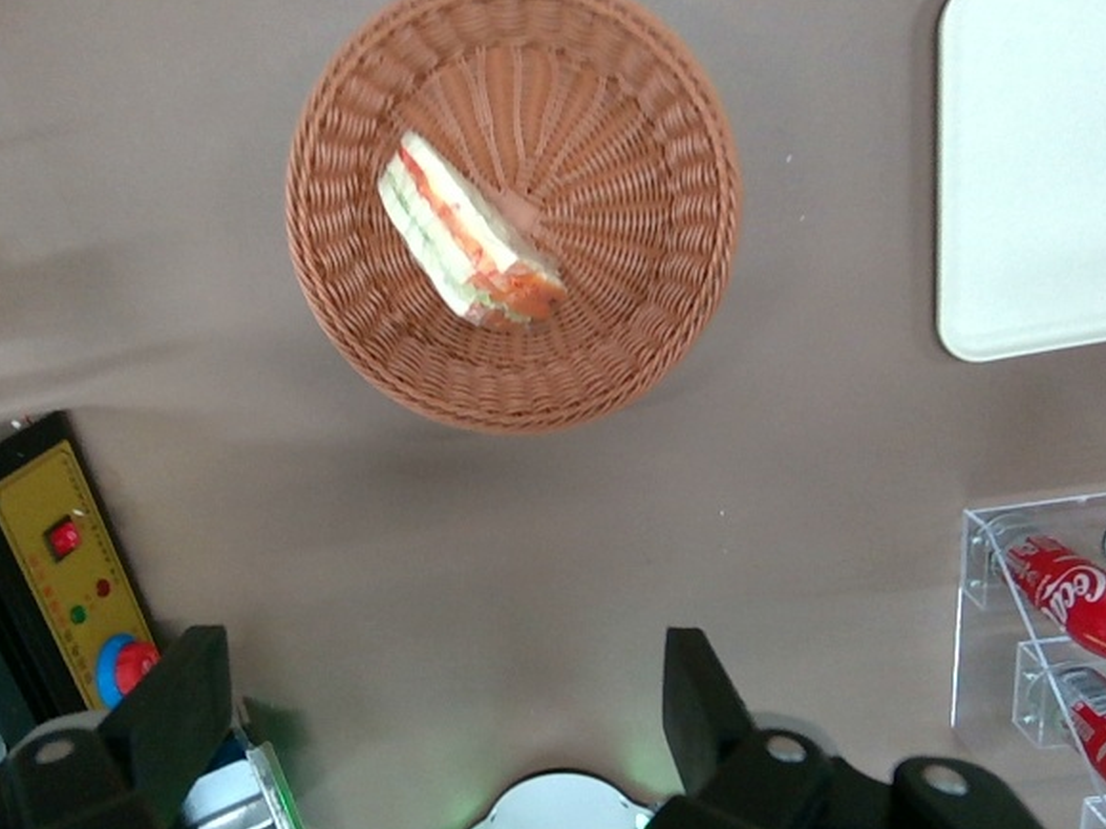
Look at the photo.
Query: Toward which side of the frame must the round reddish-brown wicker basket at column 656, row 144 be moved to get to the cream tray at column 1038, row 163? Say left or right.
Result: Right.
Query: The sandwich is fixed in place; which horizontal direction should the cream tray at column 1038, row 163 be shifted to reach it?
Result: Left.
